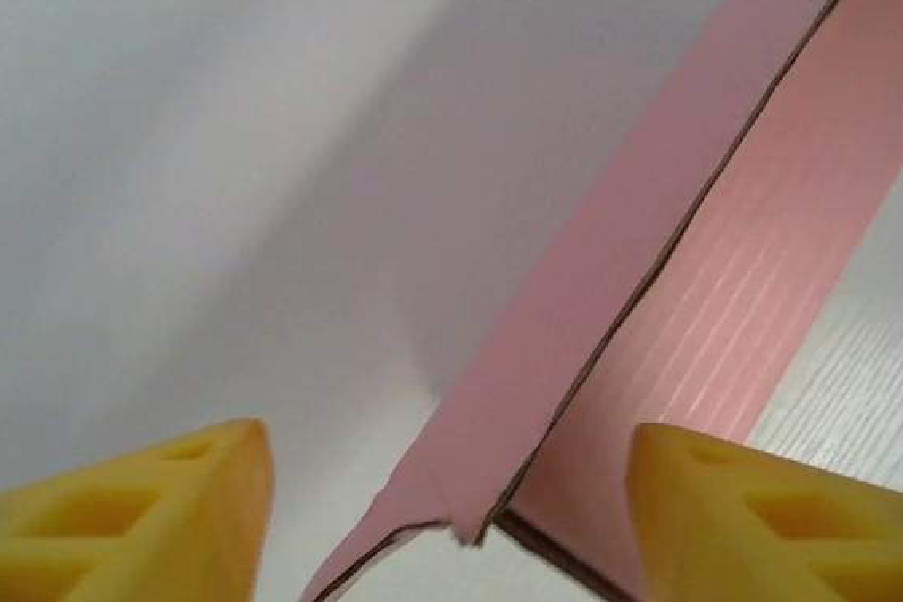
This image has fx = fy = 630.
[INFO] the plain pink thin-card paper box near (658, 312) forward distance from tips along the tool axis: 33 millimetres.
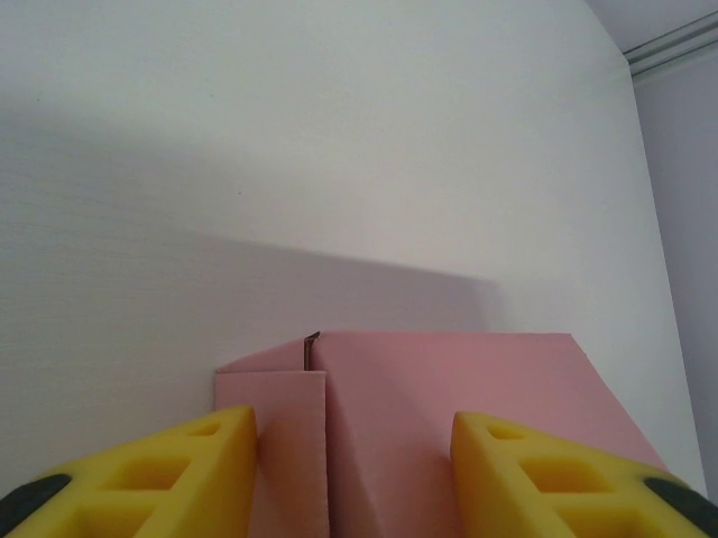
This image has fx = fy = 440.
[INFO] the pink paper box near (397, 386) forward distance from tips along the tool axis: 8 millimetres.
